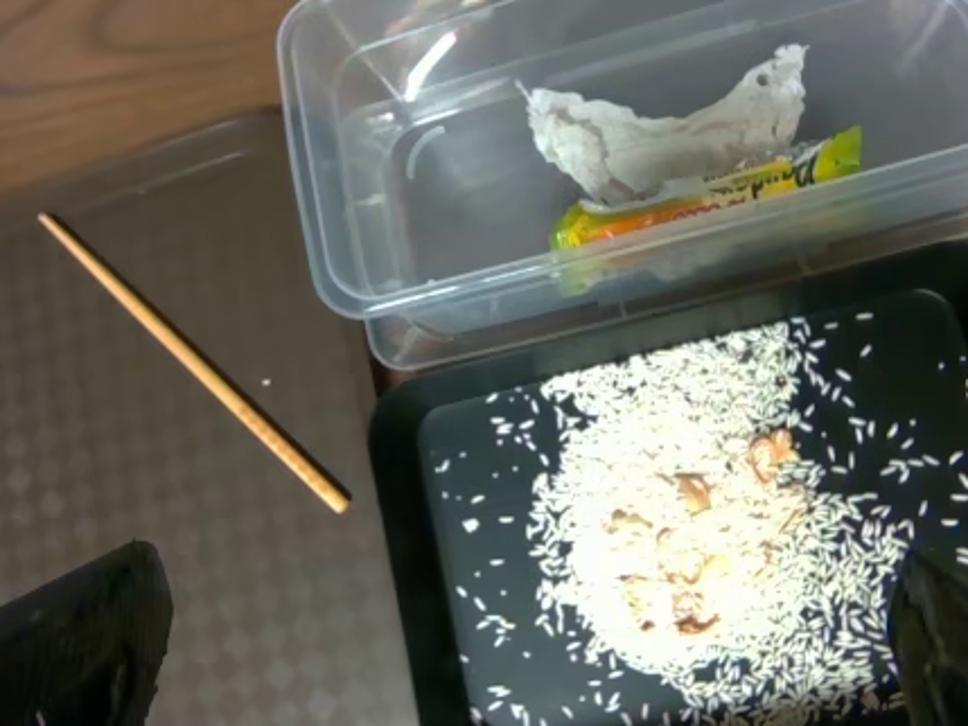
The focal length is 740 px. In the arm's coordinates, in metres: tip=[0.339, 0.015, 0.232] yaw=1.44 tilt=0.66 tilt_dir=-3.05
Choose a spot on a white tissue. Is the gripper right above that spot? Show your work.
White tissue: at (619, 152)
Where the gripper would land: (611, 533)
Error right in the image ~ 0.008 m
Error up in the image ~ 0.168 m
Image right, in the arm's axes = (cos(yaw), sin(yaw)) = (cos(1.44), sin(1.44)) = (0.130, 0.991)
Image up, in the arm's axes = (-sin(yaw), cos(yaw)) = (-0.991, 0.130)
Move = error right * image right + error up * image up = 0.008 * (0.130, 0.991) + 0.168 * (-0.991, 0.130) = (-0.165, 0.030) m
New position = tip + move = (0.339, 0.015) + (-0.165, 0.030) = (0.174, 0.045) m
Length of the move = sqrt((-0.165)**2 + 0.030**2) = 0.168 m
Lined up (within 0.02 m)? 0.168 >= 0.02, so no
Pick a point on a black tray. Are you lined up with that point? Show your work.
Black tray: at (960, 271)
Where the gripper would land: (611, 533)
Error right in the image ~ 0.149 m
Error up in the image ~ 0.108 m
Image right, in the arm's axes = (cos(yaw), sin(yaw)) = (cos(1.44), sin(1.44)) = (0.130, 0.991)
Image up, in the arm's axes = (-sin(yaw), cos(yaw)) = (-0.991, 0.130)
Move = error right * image right + error up * image up = 0.149 * (0.130, 0.991) + 0.108 * (-0.991, 0.130) = (-0.088, 0.162) m
New position = tip + move = (0.339, 0.015) + (-0.088, 0.162) = (0.251, 0.177) m
Length of the move = sqrt((-0.088)**2 + 0.162**2) = 0.184 m
Lined up (within 0.02 m)? 0.184 >= 0.02, so no
